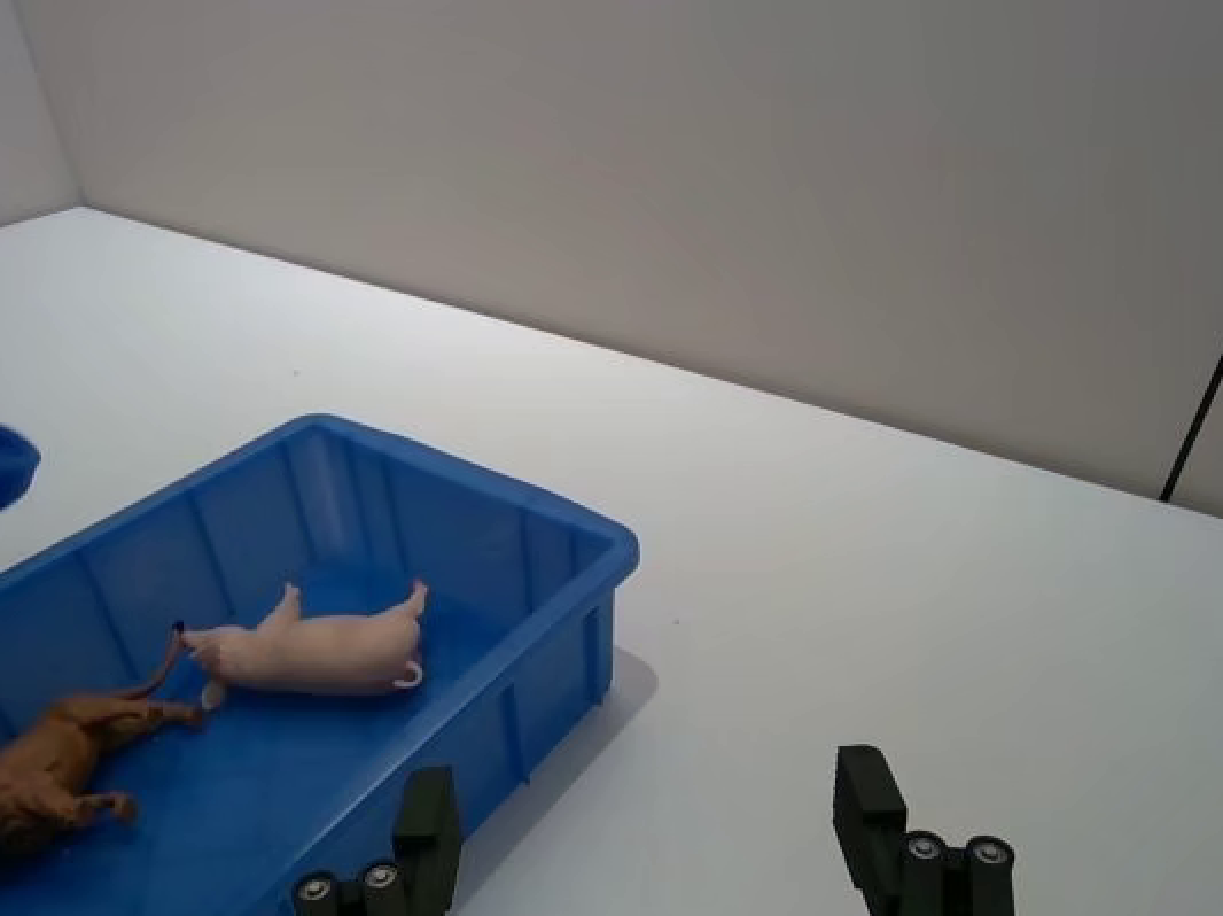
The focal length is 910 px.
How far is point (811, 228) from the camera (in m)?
0.499
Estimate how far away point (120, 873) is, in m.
0.301
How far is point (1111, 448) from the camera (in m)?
0.476
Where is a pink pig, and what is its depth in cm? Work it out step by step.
Location: (326, 655)
Edge pixels: (192, 650), (418, 632)
Apparent size = √((418 - 192)² + (650 - 632)²) = 227 px
Real size ≈ 8.8 cm
Depth = focal length × real size / apparent size = 910 × 8.8 / 227 = 35.3 cm
